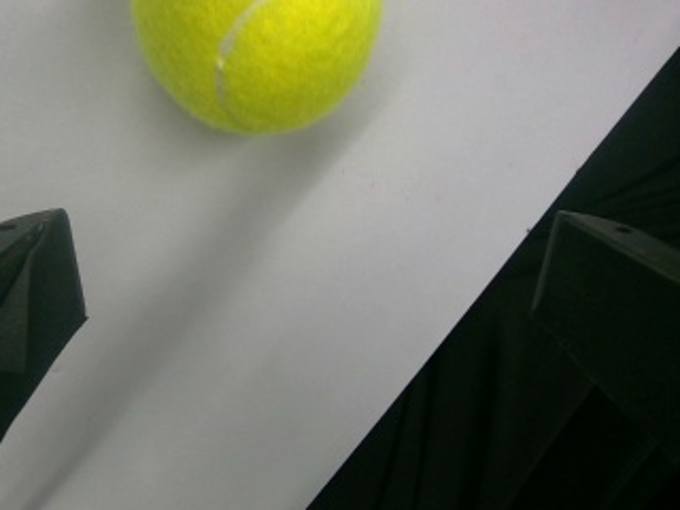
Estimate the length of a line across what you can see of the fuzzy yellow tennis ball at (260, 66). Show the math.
Physical size ≈ 5.7 cm
Endpoints: (149, 66), (364, 66)
Size in pixels = 364 − 149 = 215 px
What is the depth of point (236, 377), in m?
0.176
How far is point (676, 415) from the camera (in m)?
0.067
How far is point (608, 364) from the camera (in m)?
0.077
